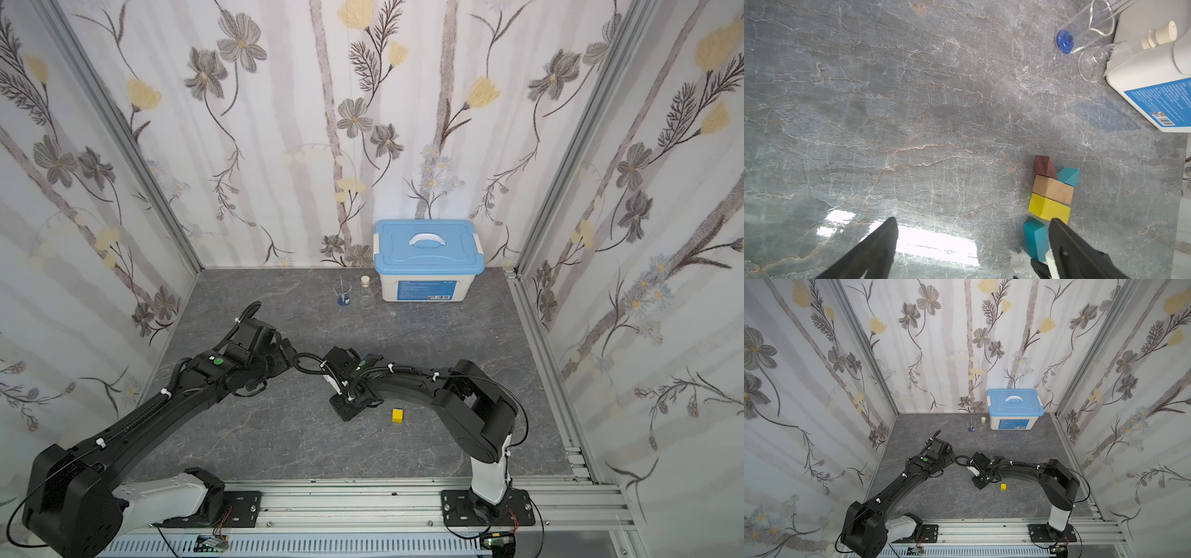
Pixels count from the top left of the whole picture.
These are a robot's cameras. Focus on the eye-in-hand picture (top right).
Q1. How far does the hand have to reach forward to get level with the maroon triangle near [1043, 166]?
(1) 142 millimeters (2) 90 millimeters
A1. (1) 142 millimeters

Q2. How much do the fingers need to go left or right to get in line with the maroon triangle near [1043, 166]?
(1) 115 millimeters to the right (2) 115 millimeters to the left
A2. (1) 115 millimeters to the right

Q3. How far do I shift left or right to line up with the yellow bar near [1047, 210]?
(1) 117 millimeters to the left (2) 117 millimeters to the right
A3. (2) 117 millimeters to the right

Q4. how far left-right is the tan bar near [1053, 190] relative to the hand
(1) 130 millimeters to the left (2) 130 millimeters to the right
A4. (2) 130 millimeters to the right

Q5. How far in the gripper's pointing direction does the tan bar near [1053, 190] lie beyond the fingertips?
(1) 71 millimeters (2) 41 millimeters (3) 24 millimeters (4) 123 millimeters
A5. (4) 123 millimeters

